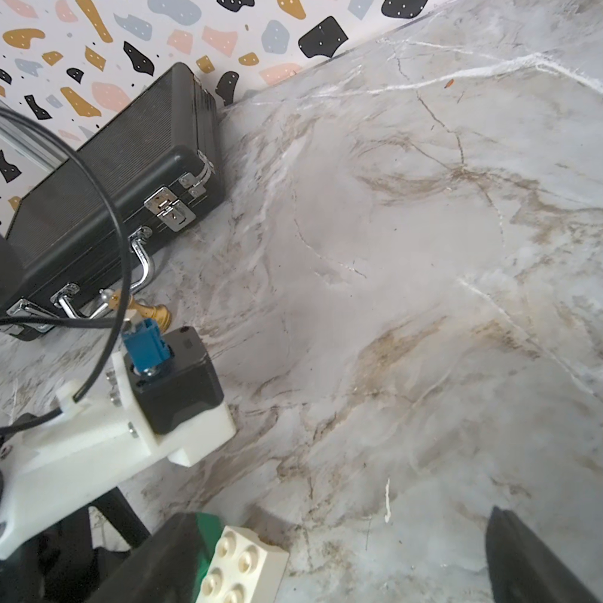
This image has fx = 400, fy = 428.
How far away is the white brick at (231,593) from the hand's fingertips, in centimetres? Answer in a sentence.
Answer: The straight-line distance between the gripper tips and the white brick at (231,593) is 13.3 cm.
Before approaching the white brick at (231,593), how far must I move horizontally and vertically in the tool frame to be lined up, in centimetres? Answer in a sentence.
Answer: To line the gripper up with the white brick at (231,593) in its own frame, it should move 5.4 cm left and 11.1 cm down.
